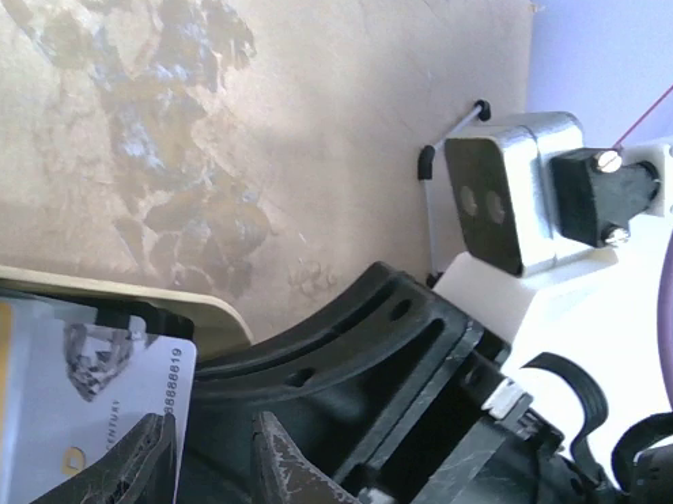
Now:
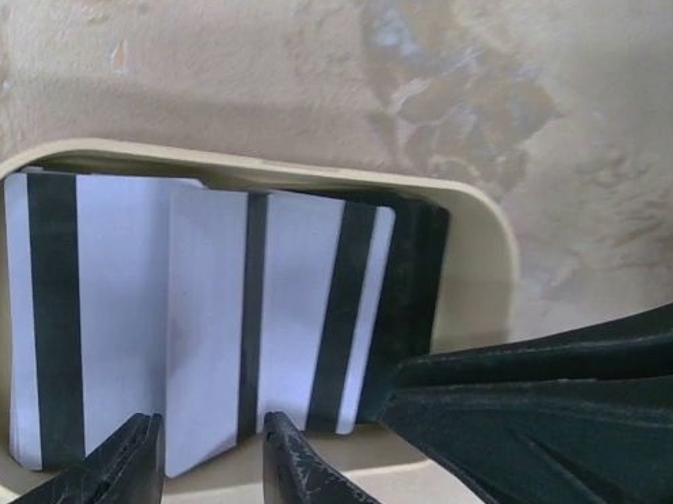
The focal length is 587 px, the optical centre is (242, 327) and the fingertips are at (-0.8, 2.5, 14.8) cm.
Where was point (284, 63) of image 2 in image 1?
[32, 158]
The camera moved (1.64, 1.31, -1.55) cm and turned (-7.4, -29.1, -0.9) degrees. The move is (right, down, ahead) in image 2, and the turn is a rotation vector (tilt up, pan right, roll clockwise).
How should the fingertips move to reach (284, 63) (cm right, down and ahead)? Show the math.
Match in image 1: (32, 158)
Lens distortion: small
Corrected for the turn = (32, 158) rotated by (7.4, 29.1, 0.9) degrees = (341, 80)
Disparity in x = 341 - 284 = 57 px
Pixels from centre = 341 - 242 = 99 px
Depth = (focal length * move right - pixels from centre * move ahead) / disparity = (587 * 1.64 - 99 * (-1.55)) / 57 = (962.68 - (-153.45)) / 57 = 1116.13 / 57 = 19.6 cm
Right of the camera = (x - centre x) * depth / focal length = (284 - 242) * 19.6 / 587 = 1.4 cm
Down from the camera = (y - centre y) * depth / focal length = (63 - 327) * 19.6 / 587 = -8.8 cm
Offset = (right, down, depth) - fingertips = (1.4, -8.8, 19.6) - (-0.8, 2.5, 14.8) = (2.2, -11.3, 4.8) cm
Would the fingertips close on that exact spot? no
